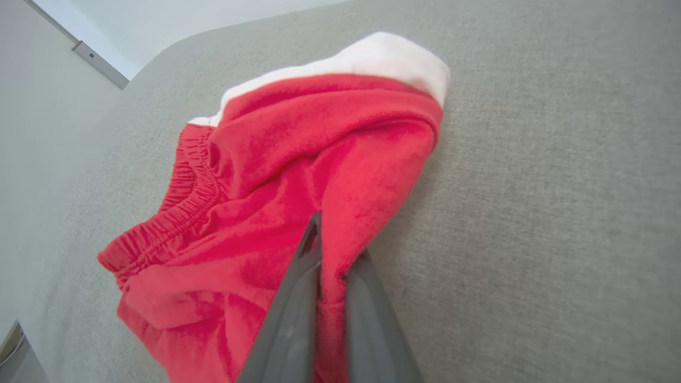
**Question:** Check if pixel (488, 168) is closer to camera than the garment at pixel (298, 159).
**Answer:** yes

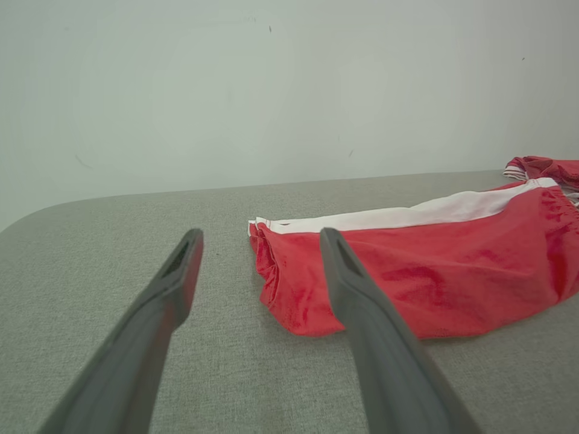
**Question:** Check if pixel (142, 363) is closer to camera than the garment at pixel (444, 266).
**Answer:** yes

